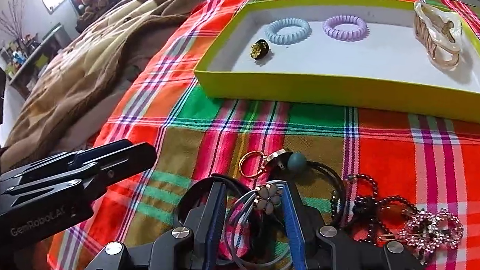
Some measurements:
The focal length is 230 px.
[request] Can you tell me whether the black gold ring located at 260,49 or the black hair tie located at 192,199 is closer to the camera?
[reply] black hair tie
